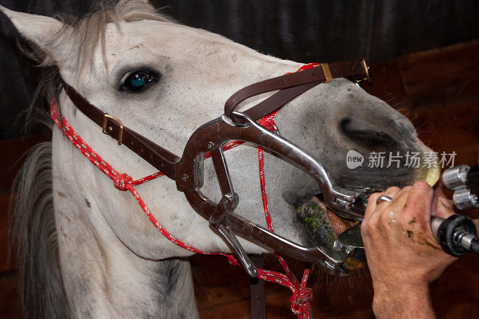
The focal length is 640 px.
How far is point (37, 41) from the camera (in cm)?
95.1
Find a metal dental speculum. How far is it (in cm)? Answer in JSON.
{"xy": [230, 200], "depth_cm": 86.0}
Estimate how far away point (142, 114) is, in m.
0.90
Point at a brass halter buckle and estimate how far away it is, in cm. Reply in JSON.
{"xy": [111, 128], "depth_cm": 90.8}
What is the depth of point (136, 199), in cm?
92.5
